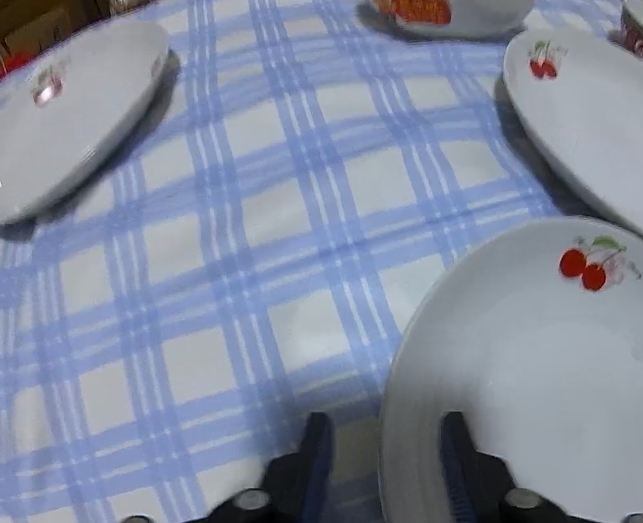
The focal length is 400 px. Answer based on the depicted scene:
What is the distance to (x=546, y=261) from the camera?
0.15 meters

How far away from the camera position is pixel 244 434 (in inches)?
5.81

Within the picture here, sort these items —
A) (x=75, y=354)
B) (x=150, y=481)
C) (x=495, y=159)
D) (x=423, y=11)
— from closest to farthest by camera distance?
(x=150, y=481) < (x=75, y=354) < (x=495, y=159) < (x=423, y=11)

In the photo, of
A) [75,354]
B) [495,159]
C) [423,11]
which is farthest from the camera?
[423,11]

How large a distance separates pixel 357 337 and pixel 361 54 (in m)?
0.17

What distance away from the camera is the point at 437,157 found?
0.611 feet

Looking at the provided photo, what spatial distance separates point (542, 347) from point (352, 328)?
8.2 centimetres

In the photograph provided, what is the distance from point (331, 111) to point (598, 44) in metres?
0.21

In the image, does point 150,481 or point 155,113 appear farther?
point 155,113

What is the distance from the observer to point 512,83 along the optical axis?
0.20 meters

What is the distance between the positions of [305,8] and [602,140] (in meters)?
0.24

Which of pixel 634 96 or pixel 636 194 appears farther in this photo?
pixel 634 96

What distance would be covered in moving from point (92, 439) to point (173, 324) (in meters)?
0.07

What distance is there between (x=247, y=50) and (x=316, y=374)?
0.22 m

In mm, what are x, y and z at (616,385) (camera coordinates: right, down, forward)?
(134, 53, 138)

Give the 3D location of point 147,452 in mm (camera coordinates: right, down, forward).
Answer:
(-78, 77, 145)

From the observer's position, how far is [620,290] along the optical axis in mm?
143

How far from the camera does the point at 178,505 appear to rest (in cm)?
13.5

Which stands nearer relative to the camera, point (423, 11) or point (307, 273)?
point (307, 273)

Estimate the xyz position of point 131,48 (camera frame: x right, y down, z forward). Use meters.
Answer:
(-0.162, -0.179, 0.269)

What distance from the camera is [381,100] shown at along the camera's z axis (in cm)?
20.5

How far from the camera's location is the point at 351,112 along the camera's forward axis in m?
0.20

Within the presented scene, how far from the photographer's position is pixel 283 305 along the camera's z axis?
0.17 m
